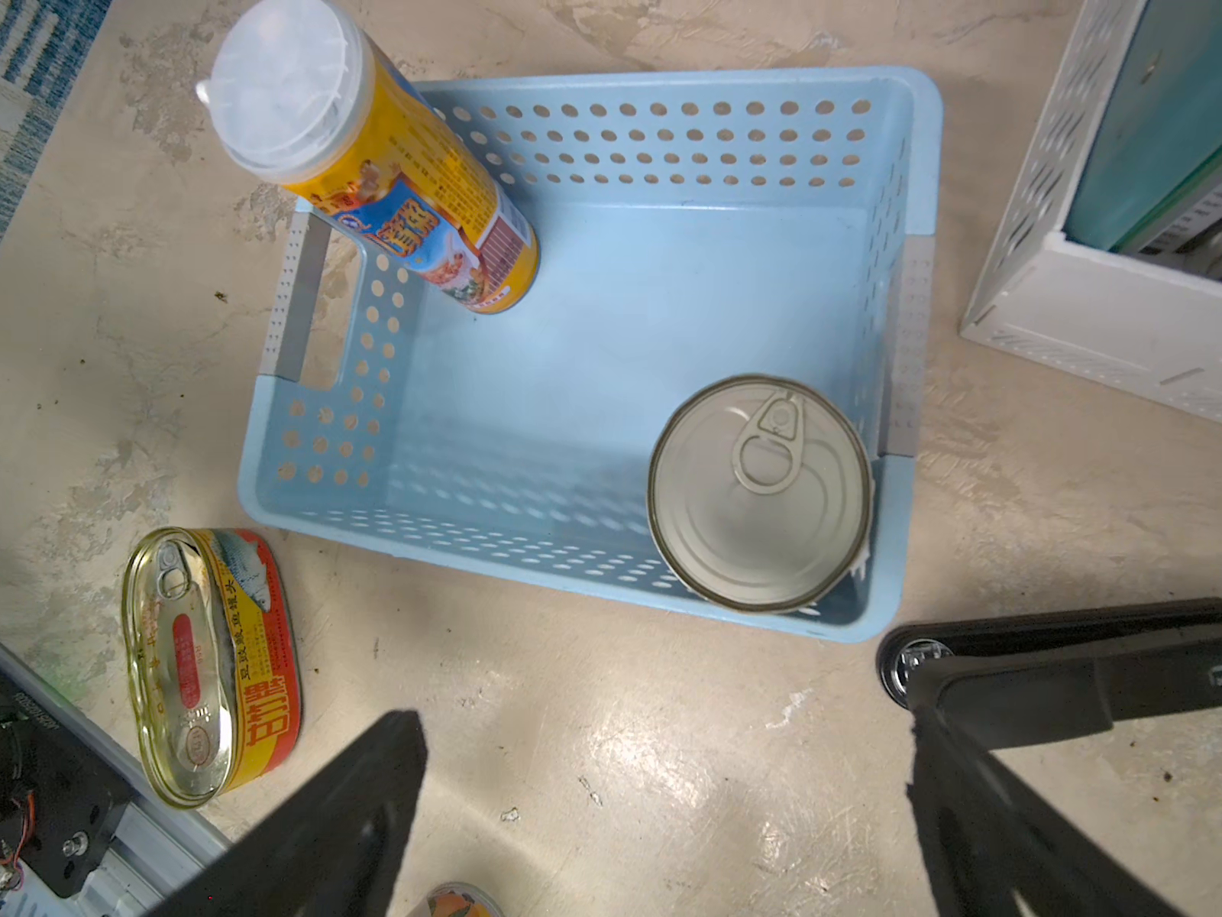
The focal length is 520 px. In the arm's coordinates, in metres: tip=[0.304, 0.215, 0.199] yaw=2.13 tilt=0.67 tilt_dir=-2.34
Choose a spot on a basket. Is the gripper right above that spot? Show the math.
Basket: at (730, 202)
Where the gripper would land: (731, 625)
Offset right in the picture ≈ 0.005 m
Offset up in the picture ≈ 0.222 m
Picture right, in the arm's axes = (cos(yaw), sin(yaw)) = (cos(2.13), sin(2.13)) = (-0.531, 0.848)
Picture up, in the arm's axes = (-sin(yaw), cos(yaw)) = (-0.848, -0.531)
Move = offset right × picture right + offset up × picture up = 0.005 × (-0.531, 0.848) + 0.222 × (-0.848, -0.531) = (-0.191, -0.114) m
Goal = tip + move = (0.304, 0.215) + (-0.191, -0.114) = (0.113, 0.101) m
Length of the move = √((-0.191)² + (-0.114)²) = 0.222 m
Lined up (within 0.02 m)? 0.222 ≥ 0.02, so no
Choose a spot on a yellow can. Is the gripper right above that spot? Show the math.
Yellow can: at (318, 112)
Where the gripper would land: (731, 625)
Offset right in the picture ≈ -0.134 m
Offset up in the picture ≈ 0.177 m
Picture right, in the arm's axes = (cos(yaw), sin(yaw)) = (cos(2.13), sin(2.13)) = (-0.531, 0.848)
Picture up, in the arm's axes = (-sin(yaw), cos(yaw)) = (-0.848, -0.531)
Move = offset right × picture right + offset up × picture up = -0.134 × (-0.531, 0.848) + 0.177 × (-0.848, -0.531) = (-0.079, -0.208) m
Goal = tip + move = (0.304, 0.215) + (-0.079, -0.208) = (0.225, 0.007) m
Length of the move = √((-0.079)² + (-0.208)²) = 0.222 m
Lined up (within 0.02 m)? 0.222 ≥ 0.02, so no
